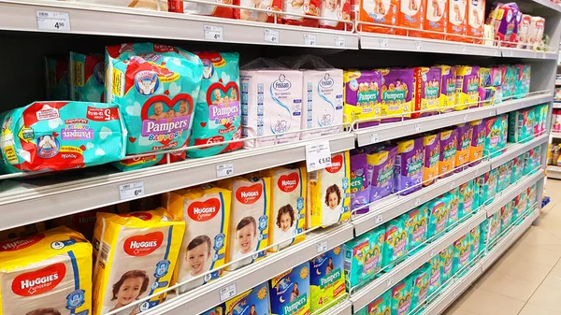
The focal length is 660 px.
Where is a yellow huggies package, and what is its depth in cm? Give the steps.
Location: (201, 233)
Opposite edges: (197, 286), (203, 185)
Apparent size = sqrt((203 - 197)**2 + (286 - 185)**2) = 101 px
Actual size ~ 31.6 cm
Distance = focal length * actual size / apparent size = 660 * 31.6 / 101 = 206.5 cm
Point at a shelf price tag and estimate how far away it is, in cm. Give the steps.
Location: (53, 21)
Opposite edges: (37, 20), (69, 22)
Apparent size = sqrt((69 - 37)**2 + (22 - 20)**2) = 32 px
Actual size ~ 8.0 cm
Distance = focal length * actual size / apparent size = 660 * 8.0 / 32 = 165.0 cm
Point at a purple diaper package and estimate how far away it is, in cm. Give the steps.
Location: (409, 165)
Opposite edges: (404, 193), (413, 139)
Apparent size = sqrt((413 - 404)**2 + (193 - 139)**2) = 55 px
Actual size ~ 25.3 cm
Distance = focal length * actual size / apparent size = 660 * 25.3 / 55 = 303.6 cm
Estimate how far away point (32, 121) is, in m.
1.664
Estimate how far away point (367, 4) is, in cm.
255.0
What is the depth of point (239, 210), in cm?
218.9
